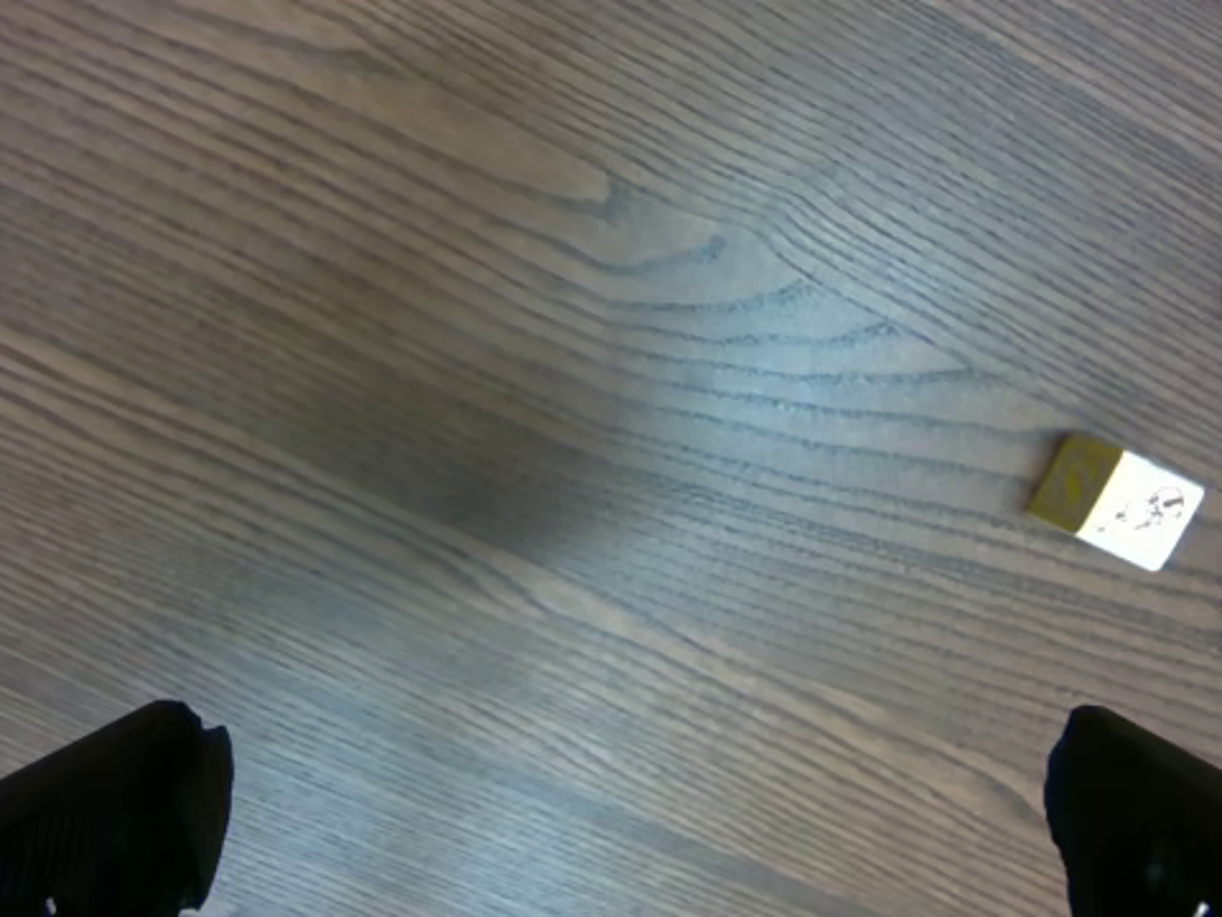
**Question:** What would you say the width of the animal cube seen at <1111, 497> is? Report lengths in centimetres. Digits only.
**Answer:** 3.0

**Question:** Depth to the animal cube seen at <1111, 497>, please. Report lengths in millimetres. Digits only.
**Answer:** 251

